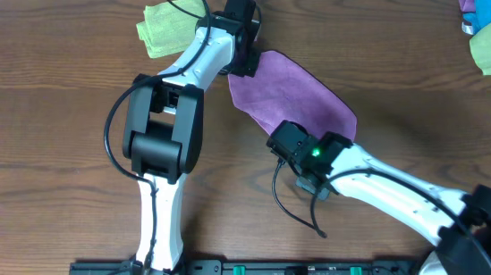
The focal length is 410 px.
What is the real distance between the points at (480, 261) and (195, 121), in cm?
37.0
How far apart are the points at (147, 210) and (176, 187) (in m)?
0.067
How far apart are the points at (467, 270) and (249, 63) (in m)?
0.602
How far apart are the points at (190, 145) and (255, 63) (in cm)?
37.4
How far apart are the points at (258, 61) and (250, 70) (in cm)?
2.5
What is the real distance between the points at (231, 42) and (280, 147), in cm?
19.3
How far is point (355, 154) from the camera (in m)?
0.556
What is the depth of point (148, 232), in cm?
62.9
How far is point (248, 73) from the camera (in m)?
0.882
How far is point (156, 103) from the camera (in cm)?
57.4
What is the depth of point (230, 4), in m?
0.772
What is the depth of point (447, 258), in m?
0.414
